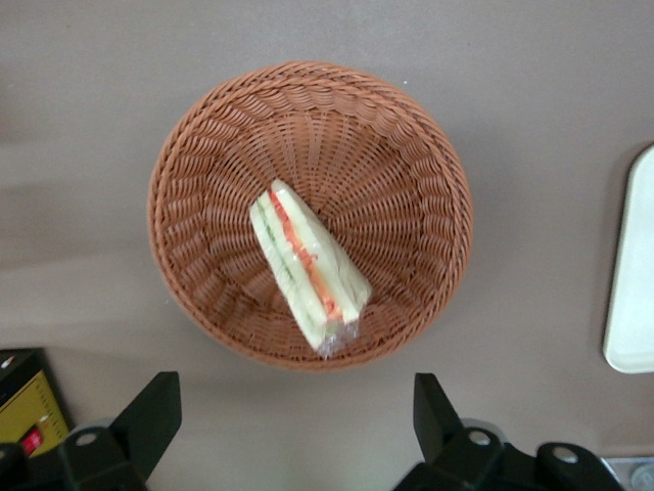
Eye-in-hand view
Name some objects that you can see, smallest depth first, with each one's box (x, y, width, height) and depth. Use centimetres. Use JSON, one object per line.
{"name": "wrapped sandwich", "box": [249, 180, 123, 177], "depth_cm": 31.6}
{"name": "brown wicker basket", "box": [148, 62, 324, 309], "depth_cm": 37.2}
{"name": "white plastic tray", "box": [604, 145, 50, 228], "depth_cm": 45.4}
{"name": "yellow black box", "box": [0, 349, 72, 107], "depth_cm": 46.0}

